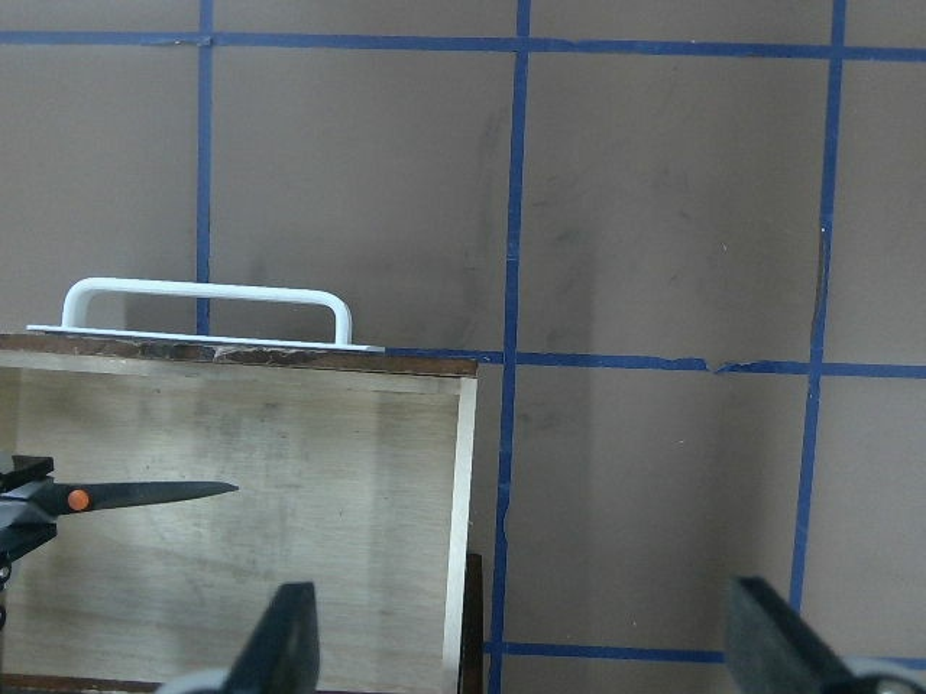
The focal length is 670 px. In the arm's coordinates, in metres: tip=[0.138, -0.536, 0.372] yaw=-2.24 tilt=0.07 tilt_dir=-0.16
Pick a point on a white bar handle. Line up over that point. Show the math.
White bar handle: pixel (78, 297)
Spot straight below the gripper: (500, 406)
Gap right in the image: about -0.271 m
Gap up in the image: about 0.088 m
Image right, in the arm's axes = (cos(yaw), sin(yaw)) = (cos(-2.24), sin(-2.24)) = (-0.620, -0.784)
Image up, in the arm's axes = (-sin(yaw), cos(yaw)) = (0.784, -0.620)
Move = gap right * image right + gap up * image up = -0.271 * (-0.620, -0.784) + 0.088 * (0.784, -0.620) = (0.237, 0.158) m
New position = tip + move = (0.138, -0.536) + (0.237, 0.158) = (0.375, -0.378) m
Length of the move = sqrt(0.237^2 + 0.158^2) = 0.285 m
Lined up already (within 0.02 m)? 0.285 >= 0.02, so no
